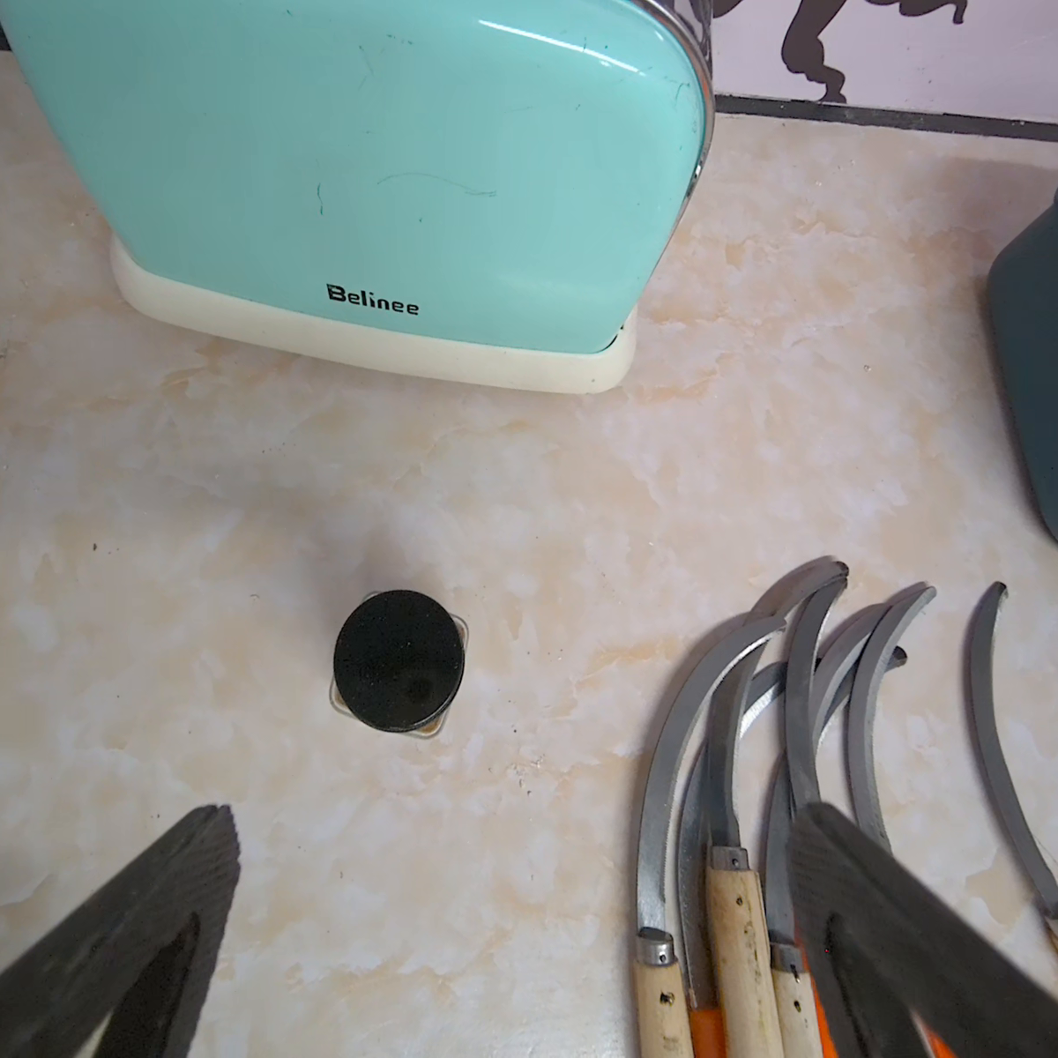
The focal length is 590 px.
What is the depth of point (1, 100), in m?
0.338
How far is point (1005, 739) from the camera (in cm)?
33.1
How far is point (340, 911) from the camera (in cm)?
25.6
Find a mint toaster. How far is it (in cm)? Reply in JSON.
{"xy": [368, 163], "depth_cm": 20.7}
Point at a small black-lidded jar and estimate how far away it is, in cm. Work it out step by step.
Pixel: (397, 661)
Edges: (335, 645), (462, 677)
Size in pixels = sqrt((462 - 335)^2 + (677 - 645)^2) = 131 px
Physical size ≈ 4.2 cm
Distance from the camera = focal length * physical size / size in pixels = 590 * 4.2 / 131 = 18.9 cm
